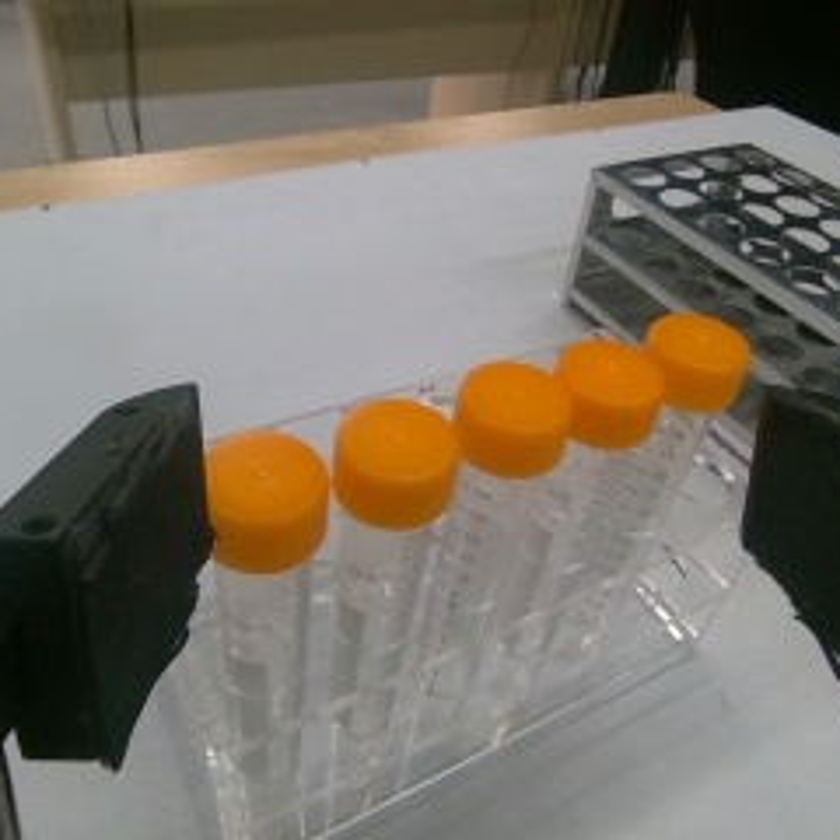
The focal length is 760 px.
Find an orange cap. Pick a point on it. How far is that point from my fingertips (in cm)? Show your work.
Where the fingertips would meet: pixel (466, 433), depth ~ 11.2 cm
Orange cap: pixel (267, 470), depth ~ 11.7 cm
Ahead = object depth - fingertip depth = 11.7 - 11.2 = 0.5 cm
Right of the fingertips ~ -3.0 cm
Down from the fingertips ~ 0.6 cm
Straight-line distance = sqrt(ahead**2 + right**2 + down**2) = sqrt(0.5**2 + (-3.0)**2 + 0.6**2) = 3.1 cm
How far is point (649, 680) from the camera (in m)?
0.232
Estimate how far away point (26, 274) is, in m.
0.372
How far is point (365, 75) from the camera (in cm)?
163.0
